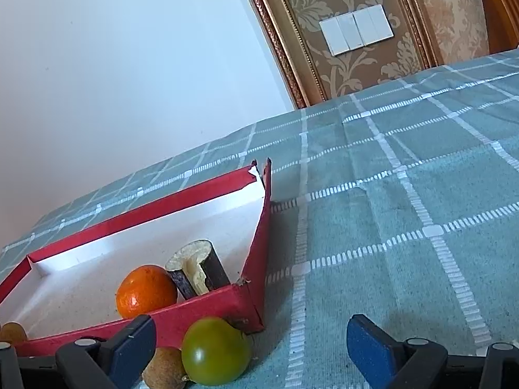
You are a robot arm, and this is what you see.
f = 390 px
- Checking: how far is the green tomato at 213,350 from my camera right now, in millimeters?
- 175 mm or so.
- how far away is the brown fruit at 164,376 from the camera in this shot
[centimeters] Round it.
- Close to 19 cm.
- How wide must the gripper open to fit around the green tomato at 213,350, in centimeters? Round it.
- Just about 3 cm.
